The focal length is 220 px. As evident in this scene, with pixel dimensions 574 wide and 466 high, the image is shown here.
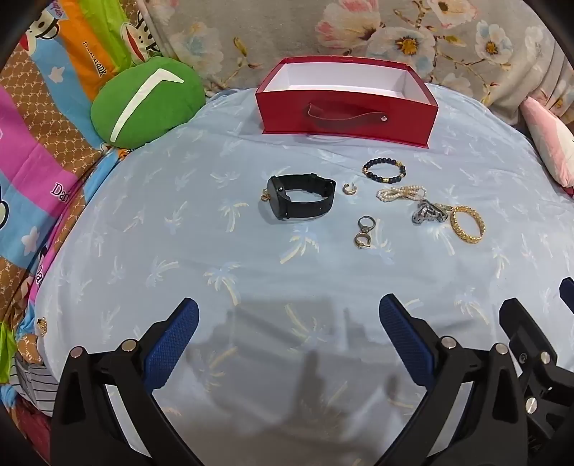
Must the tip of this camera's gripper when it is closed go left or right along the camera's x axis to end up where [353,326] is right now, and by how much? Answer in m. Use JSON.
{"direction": "right", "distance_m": 0.060}

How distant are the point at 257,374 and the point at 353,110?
1.282 feet

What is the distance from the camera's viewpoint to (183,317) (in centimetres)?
9.1

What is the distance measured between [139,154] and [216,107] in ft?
0.809

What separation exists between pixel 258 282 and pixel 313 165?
0.630 ft

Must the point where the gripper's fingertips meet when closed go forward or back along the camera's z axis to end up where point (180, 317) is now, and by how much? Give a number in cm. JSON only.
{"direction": "back", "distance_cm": 4.1}

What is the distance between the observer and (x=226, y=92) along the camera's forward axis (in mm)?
590

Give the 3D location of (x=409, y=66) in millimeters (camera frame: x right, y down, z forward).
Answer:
(299, -404, 361)

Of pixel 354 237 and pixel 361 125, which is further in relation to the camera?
pixel 361 125

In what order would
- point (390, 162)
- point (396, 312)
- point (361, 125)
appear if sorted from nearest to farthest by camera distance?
point (396, 312)
point (390, 162)
point (361, 125)

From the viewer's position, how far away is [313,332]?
0.180 metres

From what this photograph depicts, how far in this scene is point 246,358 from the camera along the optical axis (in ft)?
0.561

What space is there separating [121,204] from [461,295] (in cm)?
53.8

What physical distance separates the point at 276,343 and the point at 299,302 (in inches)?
1.74

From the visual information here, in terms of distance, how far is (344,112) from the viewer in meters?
0.328

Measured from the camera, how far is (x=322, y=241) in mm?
237

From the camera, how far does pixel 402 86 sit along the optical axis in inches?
16.89

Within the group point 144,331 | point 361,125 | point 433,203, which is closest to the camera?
point 144,331

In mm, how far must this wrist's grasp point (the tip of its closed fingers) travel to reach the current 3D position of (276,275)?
89

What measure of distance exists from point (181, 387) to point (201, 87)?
75.8cm

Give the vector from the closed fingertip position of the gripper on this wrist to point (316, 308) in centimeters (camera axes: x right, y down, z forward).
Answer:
(2.7, 3.4, 6.3)

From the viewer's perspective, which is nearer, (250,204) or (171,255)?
(171,255)

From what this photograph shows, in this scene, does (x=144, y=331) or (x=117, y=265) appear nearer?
(x=144, y=331)

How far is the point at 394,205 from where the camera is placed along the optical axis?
0.256 m

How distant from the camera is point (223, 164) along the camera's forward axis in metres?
0.352

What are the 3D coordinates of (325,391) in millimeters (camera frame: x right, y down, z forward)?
(32, 131, 146)

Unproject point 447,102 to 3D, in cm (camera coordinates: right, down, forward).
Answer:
(44.8, -36.4, 41.5)
